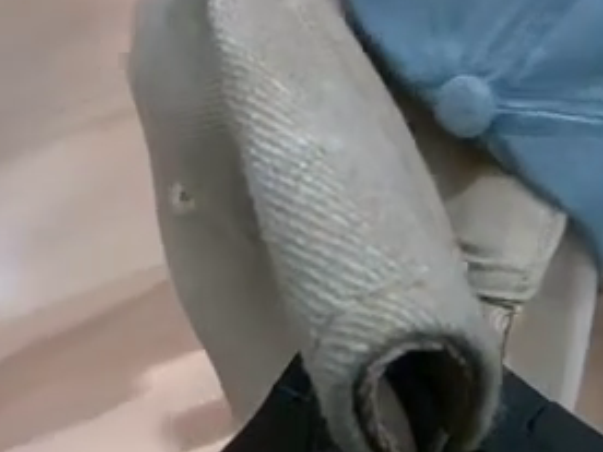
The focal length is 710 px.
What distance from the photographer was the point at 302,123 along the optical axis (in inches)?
3.48

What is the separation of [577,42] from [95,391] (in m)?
0.255

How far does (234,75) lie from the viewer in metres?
0.094

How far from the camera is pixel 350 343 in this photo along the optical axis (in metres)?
0.074

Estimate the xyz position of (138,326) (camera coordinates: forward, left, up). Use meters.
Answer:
(0.329, 0.074, -0.046)

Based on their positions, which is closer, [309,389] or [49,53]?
[309,389]

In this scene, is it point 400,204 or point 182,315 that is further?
point 182,315

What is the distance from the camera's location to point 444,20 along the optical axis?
10.10 inches

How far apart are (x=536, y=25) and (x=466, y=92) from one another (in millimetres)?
36

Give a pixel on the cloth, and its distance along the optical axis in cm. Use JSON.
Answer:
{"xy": [300, 241], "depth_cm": 8.0}

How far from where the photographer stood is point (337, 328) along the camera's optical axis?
0.245 ft

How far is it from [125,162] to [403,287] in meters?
0.262

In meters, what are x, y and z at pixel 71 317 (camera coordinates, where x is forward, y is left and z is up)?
(0.328, 0.104, -0.042)

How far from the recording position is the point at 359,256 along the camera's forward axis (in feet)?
0.255

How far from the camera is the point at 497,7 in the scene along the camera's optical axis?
25.2cm

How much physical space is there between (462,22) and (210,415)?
208mm

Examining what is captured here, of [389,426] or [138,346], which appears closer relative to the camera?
[389,426]

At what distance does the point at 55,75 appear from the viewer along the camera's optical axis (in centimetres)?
31.4
